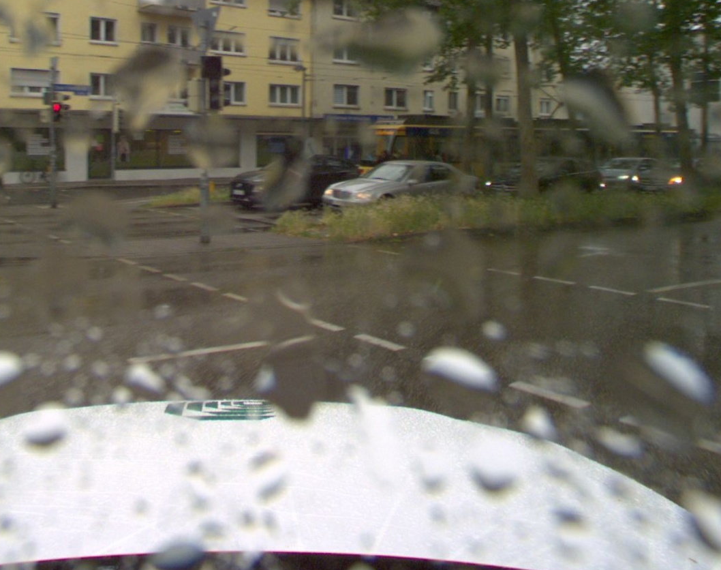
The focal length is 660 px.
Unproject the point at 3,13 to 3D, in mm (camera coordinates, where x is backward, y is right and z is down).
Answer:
(-25873, -16117, -11827)

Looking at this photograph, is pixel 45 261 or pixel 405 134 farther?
pixel 405 134

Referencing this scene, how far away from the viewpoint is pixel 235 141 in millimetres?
39819

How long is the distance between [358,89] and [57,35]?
19.9 meters

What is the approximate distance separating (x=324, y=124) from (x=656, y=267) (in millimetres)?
32020

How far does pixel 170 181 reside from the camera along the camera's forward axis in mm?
32660

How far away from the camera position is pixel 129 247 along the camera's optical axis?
1036cm

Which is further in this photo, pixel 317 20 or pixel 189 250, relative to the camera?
pixel 317 20

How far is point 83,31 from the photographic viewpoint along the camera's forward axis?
2866 centimetres

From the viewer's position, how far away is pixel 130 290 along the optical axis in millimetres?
7303

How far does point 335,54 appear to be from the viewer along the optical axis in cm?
4040

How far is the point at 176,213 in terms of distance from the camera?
53.3 ft

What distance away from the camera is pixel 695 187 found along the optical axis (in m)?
22.4

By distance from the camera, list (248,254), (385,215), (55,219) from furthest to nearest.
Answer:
(55,219)
(385,215)
(248,254)

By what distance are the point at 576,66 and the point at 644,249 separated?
30704mm

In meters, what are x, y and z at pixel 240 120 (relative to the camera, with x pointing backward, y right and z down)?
(-35.37, -6.65, -8.83)

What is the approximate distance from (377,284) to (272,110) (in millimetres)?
31161

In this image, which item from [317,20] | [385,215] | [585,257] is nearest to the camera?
[585,257]

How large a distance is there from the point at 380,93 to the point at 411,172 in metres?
28.0

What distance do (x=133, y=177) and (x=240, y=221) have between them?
19.7 m

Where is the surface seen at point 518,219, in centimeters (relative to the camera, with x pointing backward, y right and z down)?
(-1490, 314, -141)

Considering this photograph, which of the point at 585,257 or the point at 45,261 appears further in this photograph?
the point at 585,257

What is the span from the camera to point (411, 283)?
27.7ft
